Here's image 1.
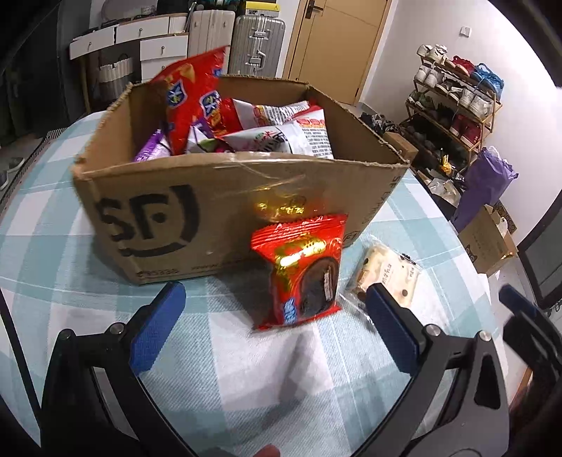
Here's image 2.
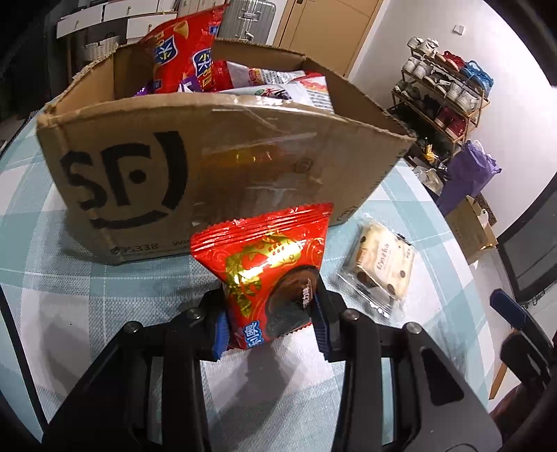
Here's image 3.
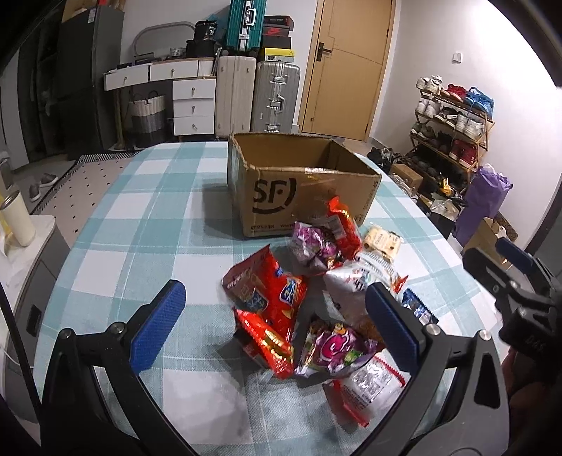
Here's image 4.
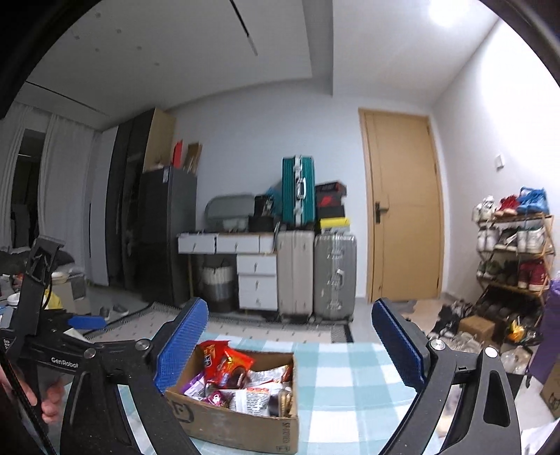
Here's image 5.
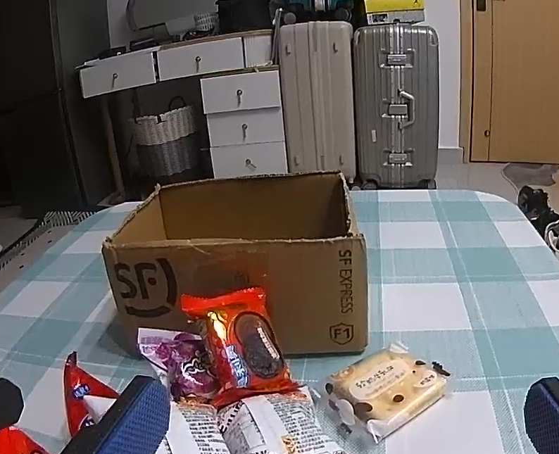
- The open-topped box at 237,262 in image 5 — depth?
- Approximately 33.2 centimeters.
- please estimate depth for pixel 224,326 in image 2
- Approximately 7.9 centimeters.
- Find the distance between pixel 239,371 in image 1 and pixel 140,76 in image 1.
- Approximately 216.1 centimeters.
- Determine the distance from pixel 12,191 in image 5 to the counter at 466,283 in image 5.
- Approximately 293.5 centimeters.
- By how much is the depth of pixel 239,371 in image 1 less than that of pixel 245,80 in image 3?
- 148.5 centimeters.
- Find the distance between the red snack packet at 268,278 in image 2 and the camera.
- Approximately 8.2 centimeters.
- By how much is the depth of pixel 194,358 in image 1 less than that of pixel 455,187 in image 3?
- 124.3 centimeters.
